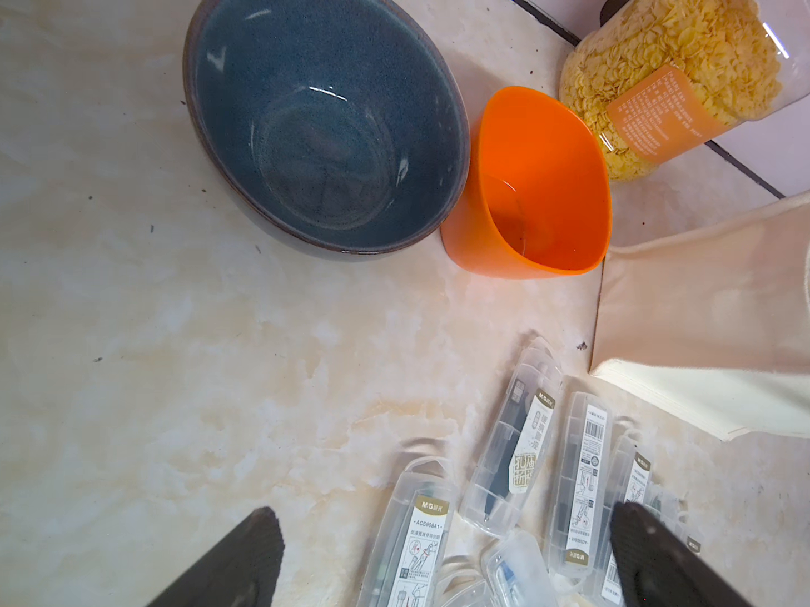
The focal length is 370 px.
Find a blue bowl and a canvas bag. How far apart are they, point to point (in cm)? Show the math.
Blue bowl: pixel (324, 103), depth ≈ 23.3 cm
Canvas bag: pixel (747, 329), depth ≈ 23.0 cm
Offset in the image plane ≈ 29.3 cm
Depth offset = 23.3 - 23.0 = 0.3 cm
Distance = √(offset in the image plane² + depth offset²) = √(29.3² + 0.3²) = 29.3 cm
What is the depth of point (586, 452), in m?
0.30
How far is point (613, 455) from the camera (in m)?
0.32
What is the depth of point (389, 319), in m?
0.25
